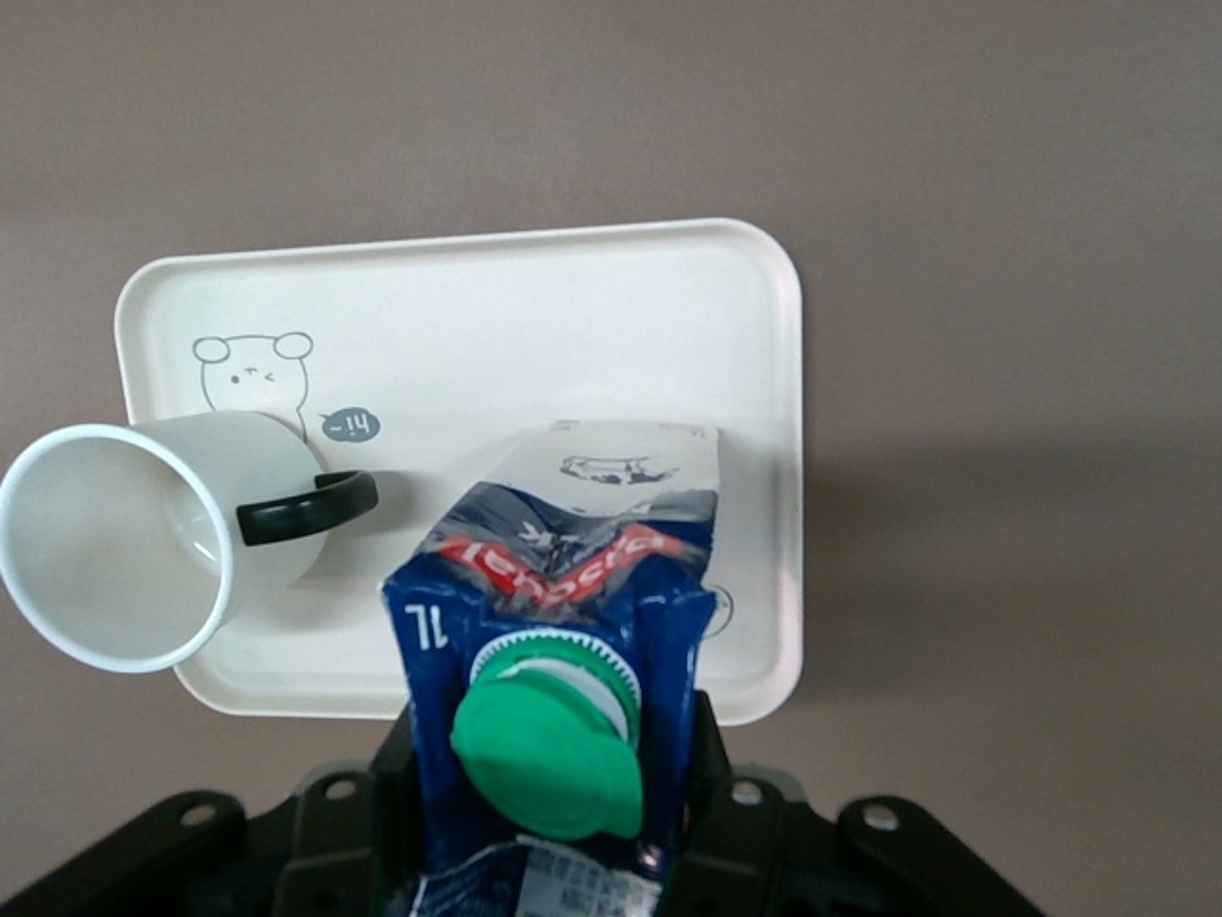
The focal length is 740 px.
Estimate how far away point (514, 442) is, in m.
0.333
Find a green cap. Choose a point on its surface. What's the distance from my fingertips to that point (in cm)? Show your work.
Where the fingertips would meet: pixel (567, 730), depth ≈ 16.4 cm
Green cap: pixel (545, 734), depth ≈ 12.3 cm
Ahead = object depth - fingertip depth = 12.3 - 16.4 = -4.1 cm
Right of the fingertips ≈ -0.1 cm
Down from the fingertips ≈ -1.4 cm
Straight-line distance = √(ahead² + right² + down²) = √((-4.1)² + (-0.1)² + (-1.4)²) = 4.3 cm
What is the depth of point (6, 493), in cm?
27.0
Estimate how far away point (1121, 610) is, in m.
0.313
